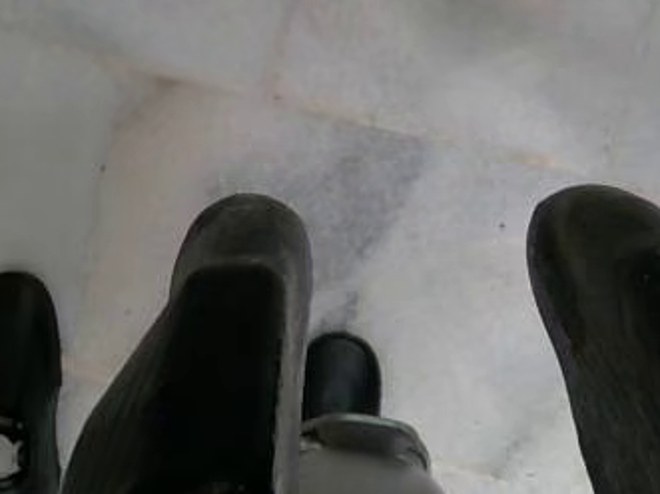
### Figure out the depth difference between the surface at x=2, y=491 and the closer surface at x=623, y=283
~53.4 cm.

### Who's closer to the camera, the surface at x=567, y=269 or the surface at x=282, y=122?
The surface at x=567, y=269.

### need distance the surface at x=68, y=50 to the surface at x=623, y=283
~63.3 cm.

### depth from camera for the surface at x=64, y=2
~63.8 cm.

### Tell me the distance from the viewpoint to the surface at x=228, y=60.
~63.8 cm.

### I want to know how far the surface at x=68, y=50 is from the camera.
~64.0 cm.

